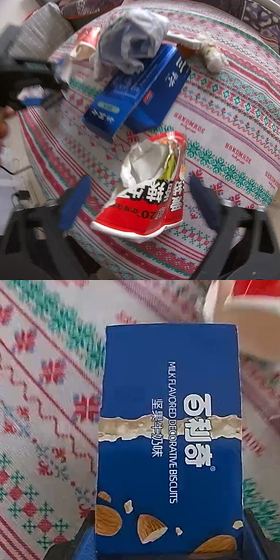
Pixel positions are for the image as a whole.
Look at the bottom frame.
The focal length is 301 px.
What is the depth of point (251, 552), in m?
0.094
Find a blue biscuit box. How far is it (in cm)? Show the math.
Position in the image: (170, 432)
Edges: (98, 448), (240, 448)
Size in the image = 240 - 98 = 142 px
True size ~ 5.1 cm
Depth = focal length * true size / size in the image = 301 * 5.1 / 142 = 10.8 cm
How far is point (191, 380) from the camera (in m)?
0.110
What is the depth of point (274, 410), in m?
0.164
